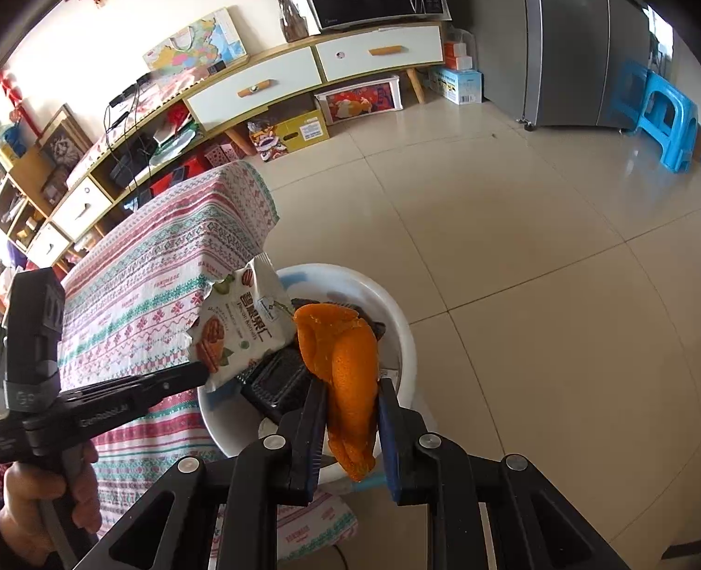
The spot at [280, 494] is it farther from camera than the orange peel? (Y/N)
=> N
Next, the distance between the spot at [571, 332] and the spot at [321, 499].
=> 544 mm
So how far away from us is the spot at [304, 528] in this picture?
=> 220 mm
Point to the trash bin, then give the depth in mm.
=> [396, 323], 217 mm
